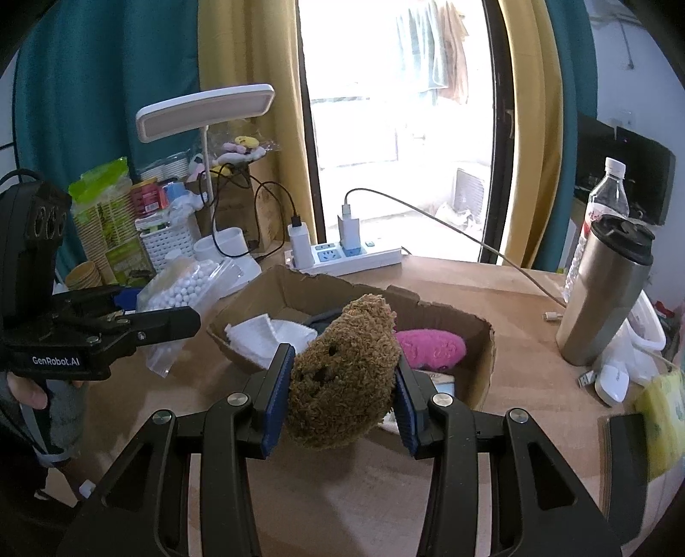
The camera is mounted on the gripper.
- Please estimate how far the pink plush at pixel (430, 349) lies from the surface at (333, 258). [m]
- Roughly 0.235 m.
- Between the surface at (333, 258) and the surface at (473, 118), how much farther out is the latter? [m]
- Roughly 0.727 m farther from the camera.
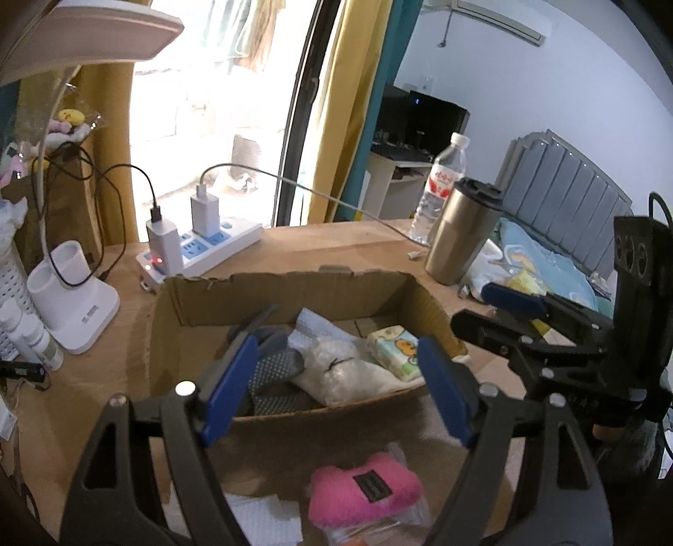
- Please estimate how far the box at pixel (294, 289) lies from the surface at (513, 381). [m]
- Roughly 0.311 m.
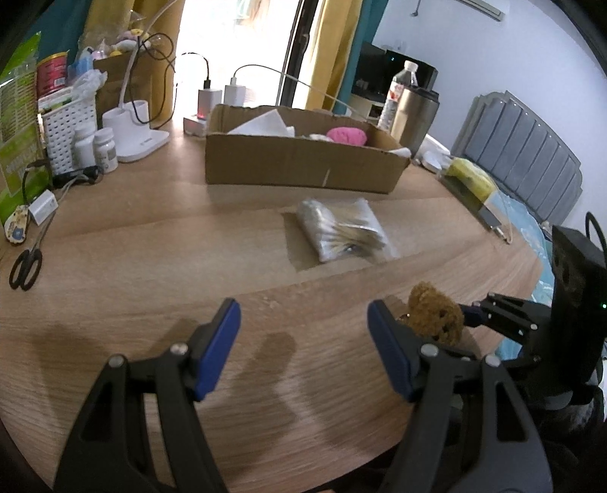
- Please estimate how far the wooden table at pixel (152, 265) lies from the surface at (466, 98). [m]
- Roughly 2.369 m.
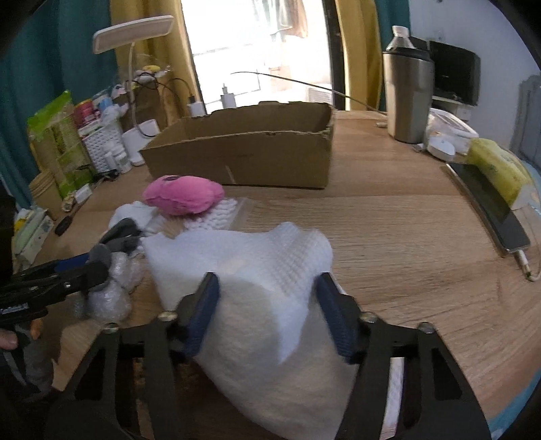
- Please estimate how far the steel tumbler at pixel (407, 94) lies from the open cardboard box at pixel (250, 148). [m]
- Roughly 0.262 m.
